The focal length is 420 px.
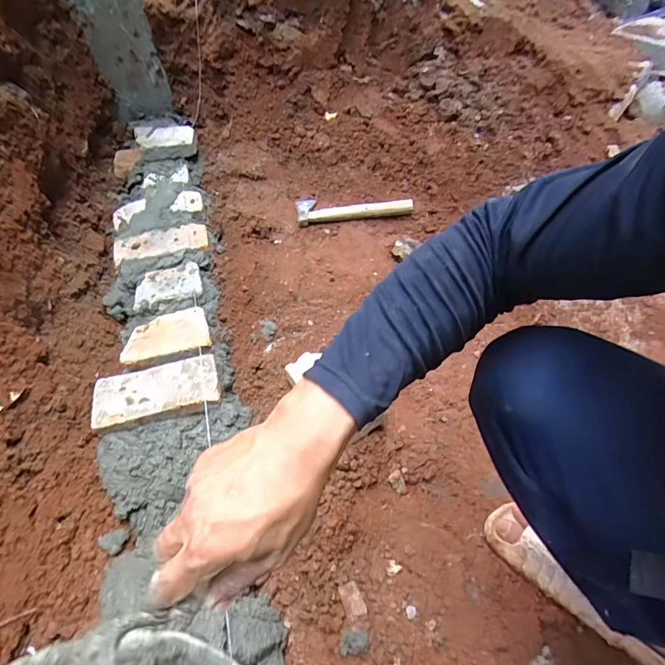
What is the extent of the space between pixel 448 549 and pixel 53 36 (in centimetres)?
148.8

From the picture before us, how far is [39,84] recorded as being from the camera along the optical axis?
3.308 feet

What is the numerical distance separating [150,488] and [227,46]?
3.769 feet

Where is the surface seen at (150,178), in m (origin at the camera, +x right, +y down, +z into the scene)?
(-0.524, -0.444, 1.203)

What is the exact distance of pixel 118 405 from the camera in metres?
0.752

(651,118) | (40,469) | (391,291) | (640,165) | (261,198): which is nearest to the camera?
(640,165)

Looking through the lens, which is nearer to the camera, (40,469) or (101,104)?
(40,469)

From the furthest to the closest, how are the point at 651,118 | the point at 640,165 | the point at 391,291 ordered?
the point at 651,118 > the point at 391,291 > the point at 640,165

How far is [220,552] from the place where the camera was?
26.0 centimetres

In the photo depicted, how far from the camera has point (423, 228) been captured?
1128mm

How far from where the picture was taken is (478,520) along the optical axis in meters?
0.677

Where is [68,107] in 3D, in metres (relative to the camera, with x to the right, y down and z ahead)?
(-0.705, -0.601, 1.115)

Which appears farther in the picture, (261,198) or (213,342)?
(261,198)

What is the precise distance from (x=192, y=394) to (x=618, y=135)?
175.6 centimetres

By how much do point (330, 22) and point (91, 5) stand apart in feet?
2.098

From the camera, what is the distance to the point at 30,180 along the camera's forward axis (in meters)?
0.868

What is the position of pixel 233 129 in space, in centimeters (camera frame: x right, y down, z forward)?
(-30.5, -62.7, 128.8)

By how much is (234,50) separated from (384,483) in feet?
3.934

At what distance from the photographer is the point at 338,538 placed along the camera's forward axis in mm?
617

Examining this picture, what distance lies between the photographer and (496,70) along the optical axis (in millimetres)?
1457

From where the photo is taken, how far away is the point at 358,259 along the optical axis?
1048 mm

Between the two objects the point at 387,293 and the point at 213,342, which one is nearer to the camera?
the point at 387,293

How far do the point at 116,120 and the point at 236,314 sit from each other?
2.872 ft
